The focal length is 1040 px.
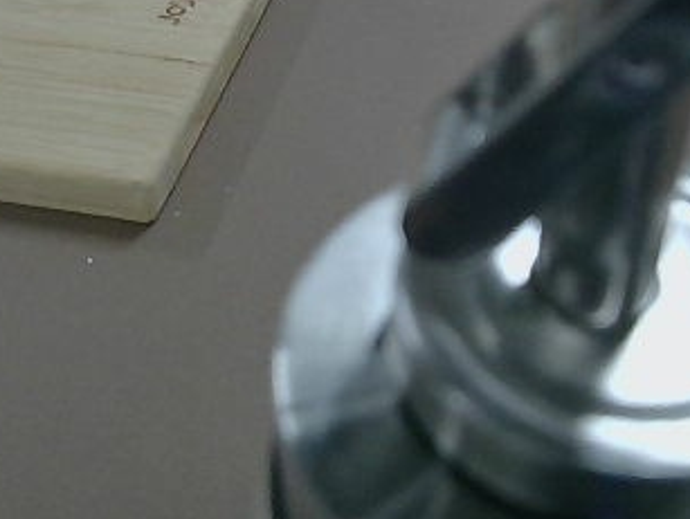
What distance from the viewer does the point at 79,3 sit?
38.4 centimetres

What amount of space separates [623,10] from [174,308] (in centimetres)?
22.5

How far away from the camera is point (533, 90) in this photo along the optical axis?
100 mm

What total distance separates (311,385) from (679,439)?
42 millimetres

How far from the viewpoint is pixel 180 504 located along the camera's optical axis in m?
0.256

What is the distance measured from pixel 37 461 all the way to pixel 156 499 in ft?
0.108

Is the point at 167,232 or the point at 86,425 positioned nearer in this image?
the point at 86,425

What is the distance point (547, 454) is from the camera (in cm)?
10.6

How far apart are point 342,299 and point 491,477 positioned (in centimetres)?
3.3

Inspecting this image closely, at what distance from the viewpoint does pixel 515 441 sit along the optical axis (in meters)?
0.108

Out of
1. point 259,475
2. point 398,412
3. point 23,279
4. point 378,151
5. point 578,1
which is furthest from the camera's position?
point 378,151

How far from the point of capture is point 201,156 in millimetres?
348

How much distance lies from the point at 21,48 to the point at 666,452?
0.311 meters

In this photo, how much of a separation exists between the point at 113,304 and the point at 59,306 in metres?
0.015

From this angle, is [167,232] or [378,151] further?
[378,151]

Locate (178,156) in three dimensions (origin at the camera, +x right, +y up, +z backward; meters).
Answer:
(-0.053, 0.033, -0.335)

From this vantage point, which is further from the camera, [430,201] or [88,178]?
[88,178]

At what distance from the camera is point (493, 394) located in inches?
4.33

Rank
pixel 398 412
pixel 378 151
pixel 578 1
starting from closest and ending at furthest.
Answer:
pixel 578 1 → pixel 398 412 → pixel 378 151

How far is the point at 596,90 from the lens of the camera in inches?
3.76

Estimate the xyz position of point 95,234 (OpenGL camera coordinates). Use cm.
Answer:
(-7.6, 0.8, -32.2)

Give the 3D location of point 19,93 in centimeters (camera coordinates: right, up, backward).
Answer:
(-10.7, 5.5, -34.6)

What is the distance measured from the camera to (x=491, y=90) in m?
0.104
